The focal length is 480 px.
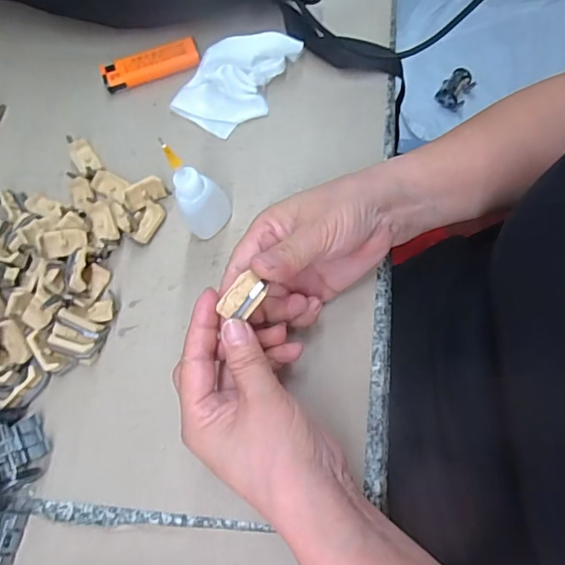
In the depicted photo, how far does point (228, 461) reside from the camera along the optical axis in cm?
24.0

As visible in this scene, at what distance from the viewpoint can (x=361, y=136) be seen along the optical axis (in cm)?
38.3

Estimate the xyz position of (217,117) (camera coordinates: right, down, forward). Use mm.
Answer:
(-51, -131, 394)

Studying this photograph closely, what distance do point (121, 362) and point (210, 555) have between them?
13.9 centimetres

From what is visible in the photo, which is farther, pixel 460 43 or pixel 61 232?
pixel 460 43

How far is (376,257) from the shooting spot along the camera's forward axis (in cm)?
32.0

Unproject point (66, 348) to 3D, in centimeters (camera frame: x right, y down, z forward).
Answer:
(-14.6, 4.5, 33.8)

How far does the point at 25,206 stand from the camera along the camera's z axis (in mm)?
379

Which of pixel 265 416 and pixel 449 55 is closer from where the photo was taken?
pixel 265 416

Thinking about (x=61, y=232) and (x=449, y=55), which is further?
(x=449, y=55)

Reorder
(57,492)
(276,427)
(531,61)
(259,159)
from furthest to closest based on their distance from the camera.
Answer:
(531,61)
(259,159)
(57,492)
(276,427)

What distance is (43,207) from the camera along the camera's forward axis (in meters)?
0.382

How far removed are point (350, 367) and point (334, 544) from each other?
12.3 centimetres

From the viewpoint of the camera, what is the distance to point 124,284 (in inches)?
14.27

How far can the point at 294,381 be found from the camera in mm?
327

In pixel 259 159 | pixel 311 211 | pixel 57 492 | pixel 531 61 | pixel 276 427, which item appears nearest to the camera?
pixel 276 427

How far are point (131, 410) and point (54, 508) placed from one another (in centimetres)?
7.6

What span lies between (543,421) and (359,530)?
0.109 meters

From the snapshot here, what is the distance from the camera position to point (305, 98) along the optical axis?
39.6 centimetres

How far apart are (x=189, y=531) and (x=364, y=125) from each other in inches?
12.47

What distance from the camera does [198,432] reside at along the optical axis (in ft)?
0.817

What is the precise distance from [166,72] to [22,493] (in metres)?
0.330

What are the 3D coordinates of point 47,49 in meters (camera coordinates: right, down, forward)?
(-0.198, -0.198, 0.431)
